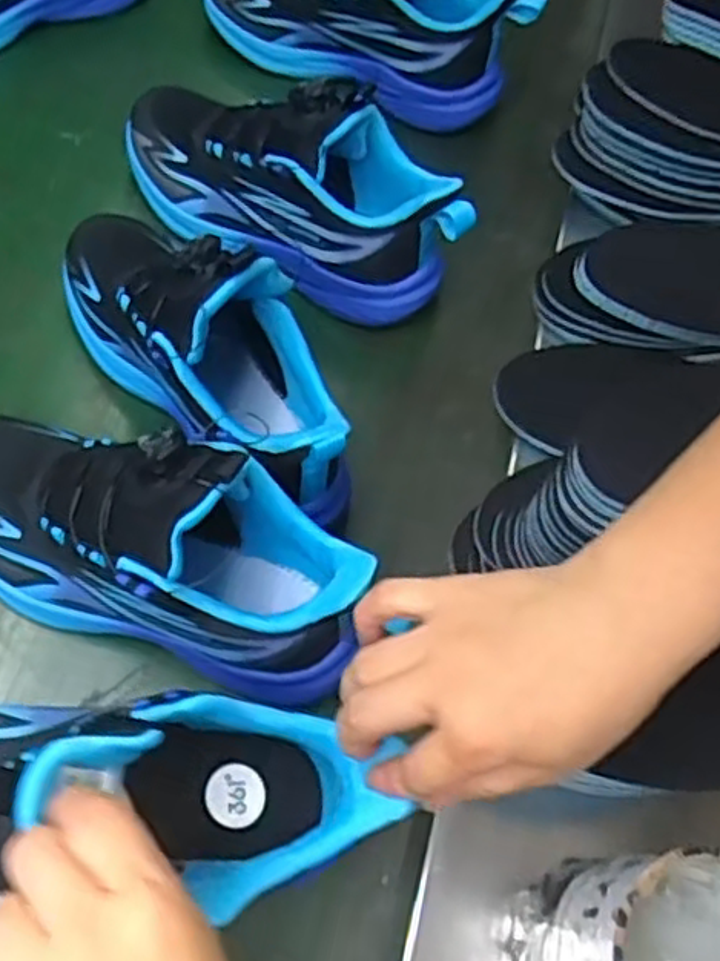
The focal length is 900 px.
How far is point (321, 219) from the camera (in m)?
0.518
